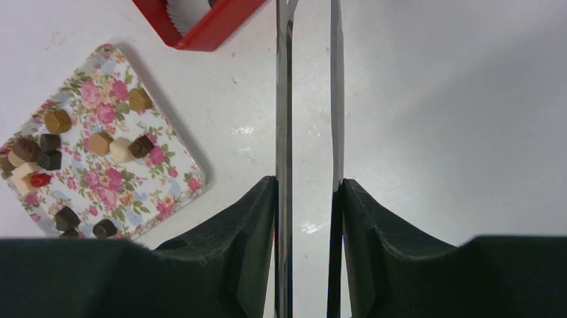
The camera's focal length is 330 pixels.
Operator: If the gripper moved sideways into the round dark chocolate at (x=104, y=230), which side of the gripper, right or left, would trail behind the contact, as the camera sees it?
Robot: Right
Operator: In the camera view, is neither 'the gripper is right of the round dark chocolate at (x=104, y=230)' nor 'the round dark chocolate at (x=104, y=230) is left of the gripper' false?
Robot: Yes
